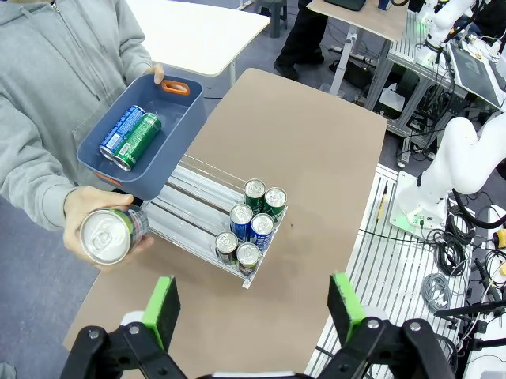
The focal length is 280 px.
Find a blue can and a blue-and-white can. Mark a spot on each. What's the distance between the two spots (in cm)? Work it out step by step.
Blue can: at (132, 116), depth: about 59.2 cm
Blue-and-white can: at (262, 223), depth: about 63.1 cm
Gap across the image: about 38.2 cm
Depth gap = 63.1 - 59.2 = 3.9 cm
Distance = sqrt(gap across the image^2 + depth gap^2) = sqrt(38.2^2 + 3.9^2) = 38.4 cm
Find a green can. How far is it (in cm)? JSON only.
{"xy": [127, 155], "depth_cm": 55.0}
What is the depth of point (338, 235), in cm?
77.3
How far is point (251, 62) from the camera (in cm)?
250.2
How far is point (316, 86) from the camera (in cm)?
238.6
